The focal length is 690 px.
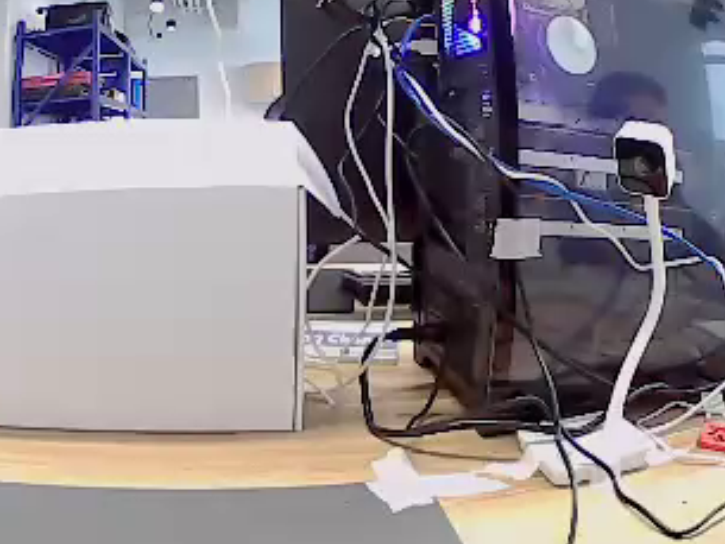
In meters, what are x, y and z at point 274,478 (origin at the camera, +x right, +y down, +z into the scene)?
(-0.058, 0.142, 0.447)

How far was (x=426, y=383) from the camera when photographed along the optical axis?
2.098 ft

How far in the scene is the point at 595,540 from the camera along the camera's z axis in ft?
1.155

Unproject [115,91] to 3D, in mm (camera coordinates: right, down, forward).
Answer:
(-1881, -1444, 4852)

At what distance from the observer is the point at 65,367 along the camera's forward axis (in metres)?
0.483

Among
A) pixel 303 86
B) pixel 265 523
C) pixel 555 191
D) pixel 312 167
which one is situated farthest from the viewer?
pixel 303 86

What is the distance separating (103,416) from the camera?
0.498 metres

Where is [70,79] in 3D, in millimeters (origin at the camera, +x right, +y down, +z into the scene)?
(-2087, -1457, 4408)

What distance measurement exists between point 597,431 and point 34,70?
5.035 m

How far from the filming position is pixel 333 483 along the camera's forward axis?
440 millimetres

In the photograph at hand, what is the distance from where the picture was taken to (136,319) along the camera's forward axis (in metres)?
0.485

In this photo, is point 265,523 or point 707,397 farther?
point 707,397

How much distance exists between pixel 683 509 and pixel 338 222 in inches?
15.17

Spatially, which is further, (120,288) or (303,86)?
(303,86)

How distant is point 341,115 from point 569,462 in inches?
15.32

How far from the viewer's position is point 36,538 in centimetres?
33.5

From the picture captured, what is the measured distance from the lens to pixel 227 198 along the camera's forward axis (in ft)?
1.569

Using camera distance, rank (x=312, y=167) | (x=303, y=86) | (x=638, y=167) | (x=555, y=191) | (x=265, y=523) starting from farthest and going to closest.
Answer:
(x=303, y=86) > (x=312, y=167) > (x=555, y=191) > (x=638, y=167) > (x=265, y=523)

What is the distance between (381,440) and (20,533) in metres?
0.283

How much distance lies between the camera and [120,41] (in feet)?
15.522

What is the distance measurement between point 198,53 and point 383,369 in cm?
505.3

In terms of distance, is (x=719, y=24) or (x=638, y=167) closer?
(x=638, y=167)

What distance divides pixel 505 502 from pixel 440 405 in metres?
0.179
